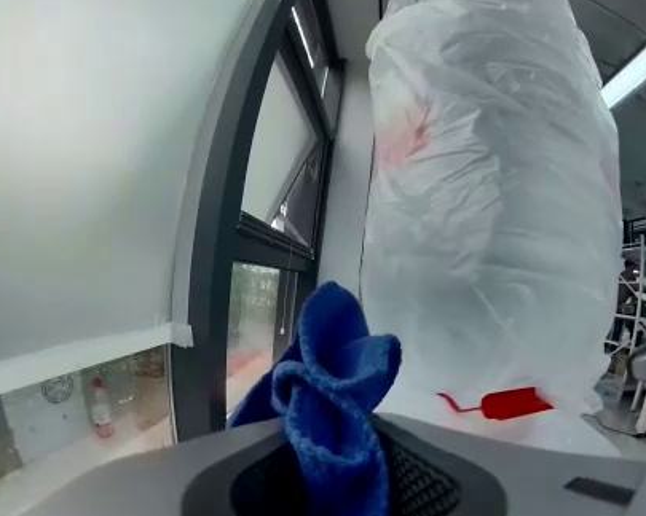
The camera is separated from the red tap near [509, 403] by 126 mm.
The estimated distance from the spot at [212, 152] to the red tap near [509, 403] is 690 mm.
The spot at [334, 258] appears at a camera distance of 1450 mm.
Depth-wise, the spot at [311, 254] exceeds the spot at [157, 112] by 944 mm.
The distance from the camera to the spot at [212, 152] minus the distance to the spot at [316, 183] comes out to -899 mm.
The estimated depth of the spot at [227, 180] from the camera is 543 mm.
